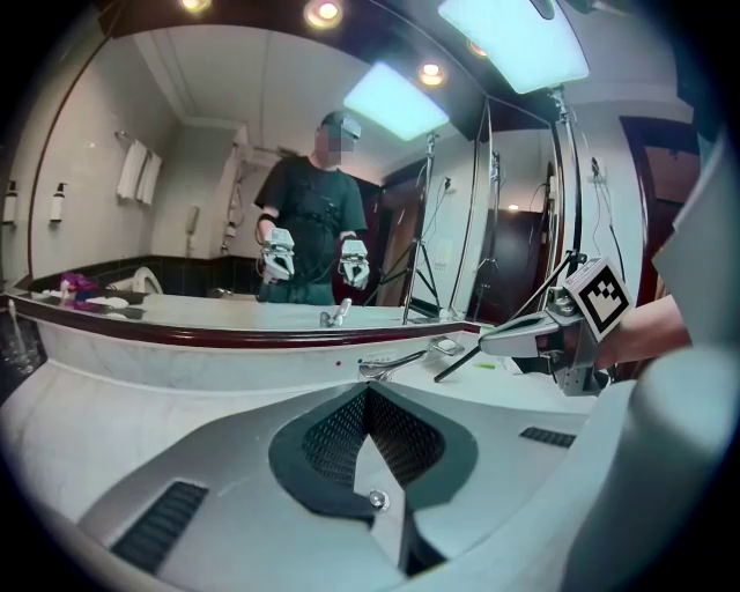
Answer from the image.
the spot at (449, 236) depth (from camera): 97.4 cm
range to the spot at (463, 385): 41.9 cm
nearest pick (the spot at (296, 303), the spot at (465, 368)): the spot at (465, 368)
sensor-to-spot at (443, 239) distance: 99.9 cm
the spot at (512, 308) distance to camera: 69.4 cm
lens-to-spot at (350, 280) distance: 63.8 cm
